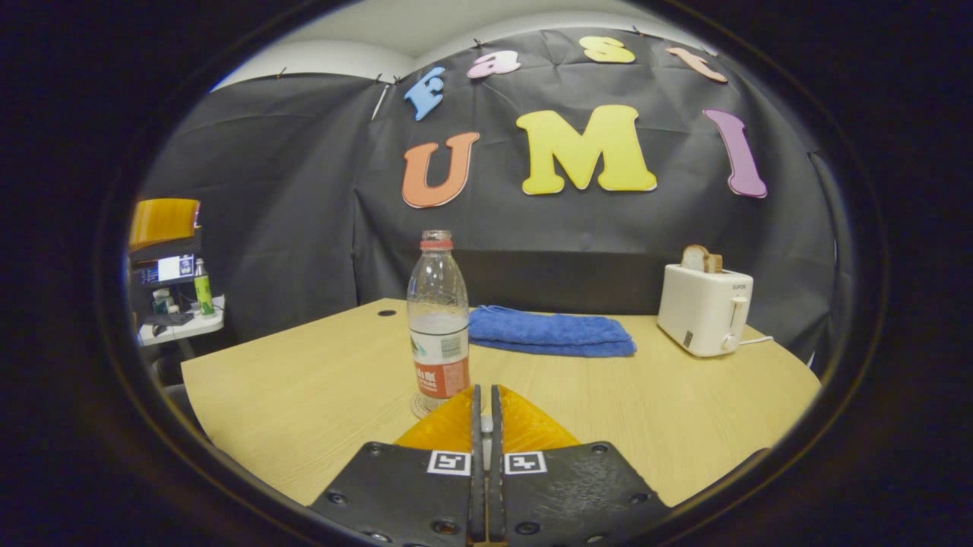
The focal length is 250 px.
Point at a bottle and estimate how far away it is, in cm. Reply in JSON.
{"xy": [437, 302], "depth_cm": 20.7}
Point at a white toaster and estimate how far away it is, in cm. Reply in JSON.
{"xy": [694, 293], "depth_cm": 31.3}
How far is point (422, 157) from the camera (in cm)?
76.7
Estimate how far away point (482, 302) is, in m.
0.69
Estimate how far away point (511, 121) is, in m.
0.61
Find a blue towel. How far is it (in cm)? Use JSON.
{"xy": [508, 329], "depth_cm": 46.4}
